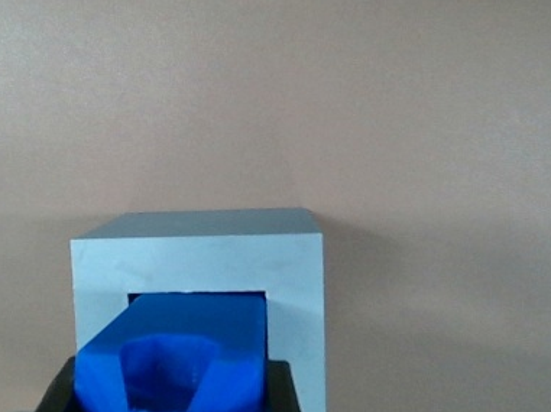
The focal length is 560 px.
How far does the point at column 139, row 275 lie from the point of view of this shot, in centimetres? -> about 19.6 cm
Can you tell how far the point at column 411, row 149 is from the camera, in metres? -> about 0.272 m
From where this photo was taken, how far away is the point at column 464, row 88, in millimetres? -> about 270 mm
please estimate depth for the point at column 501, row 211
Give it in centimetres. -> about 27.7 cm
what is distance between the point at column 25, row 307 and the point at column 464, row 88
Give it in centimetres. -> about 24.2 cm
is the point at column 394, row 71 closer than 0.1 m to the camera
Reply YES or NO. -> NO
